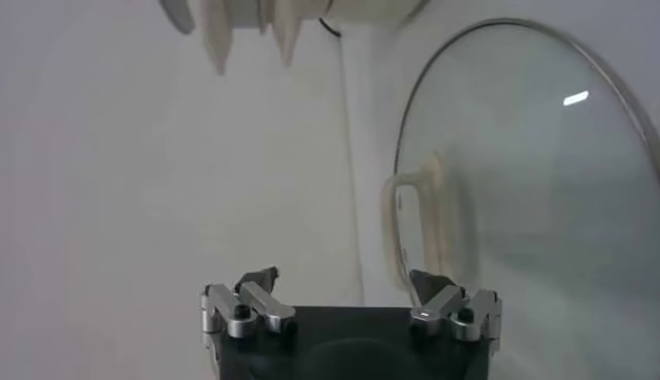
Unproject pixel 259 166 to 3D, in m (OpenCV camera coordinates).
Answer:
(-0.122, -0.042, 0.572)

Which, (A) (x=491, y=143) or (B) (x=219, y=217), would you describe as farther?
(B) (x=219, y=217)

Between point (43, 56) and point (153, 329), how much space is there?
0.466m

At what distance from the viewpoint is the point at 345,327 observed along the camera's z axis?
0.150 metres

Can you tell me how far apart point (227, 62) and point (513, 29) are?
473 mm

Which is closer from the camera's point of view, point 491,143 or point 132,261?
point 491,143

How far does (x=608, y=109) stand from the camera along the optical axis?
15.8 centimetres

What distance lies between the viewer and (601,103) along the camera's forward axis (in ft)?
0.526

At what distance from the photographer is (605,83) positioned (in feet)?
0.516

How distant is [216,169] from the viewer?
0.563 m

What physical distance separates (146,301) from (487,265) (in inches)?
20.76

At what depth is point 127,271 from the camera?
1.795 feet

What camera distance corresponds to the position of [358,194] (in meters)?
0.567

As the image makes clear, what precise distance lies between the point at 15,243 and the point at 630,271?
0.736 meters

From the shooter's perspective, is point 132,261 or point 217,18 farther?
point 132,261

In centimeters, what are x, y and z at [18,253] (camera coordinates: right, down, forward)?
(-49.3, 9.7, 52.8)

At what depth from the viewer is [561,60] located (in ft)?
0.582

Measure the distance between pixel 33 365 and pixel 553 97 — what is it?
2.492 feet

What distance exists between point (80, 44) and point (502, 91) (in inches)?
24.47

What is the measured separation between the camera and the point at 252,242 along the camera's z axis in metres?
0.571

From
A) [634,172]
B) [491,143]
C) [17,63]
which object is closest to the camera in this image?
[634,172]

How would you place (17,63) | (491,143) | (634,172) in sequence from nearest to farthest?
1. (634,172)
2. (491,143)
3. (17,63)

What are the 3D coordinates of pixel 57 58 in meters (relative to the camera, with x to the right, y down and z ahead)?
(-0.433, -0.209, 0.529)
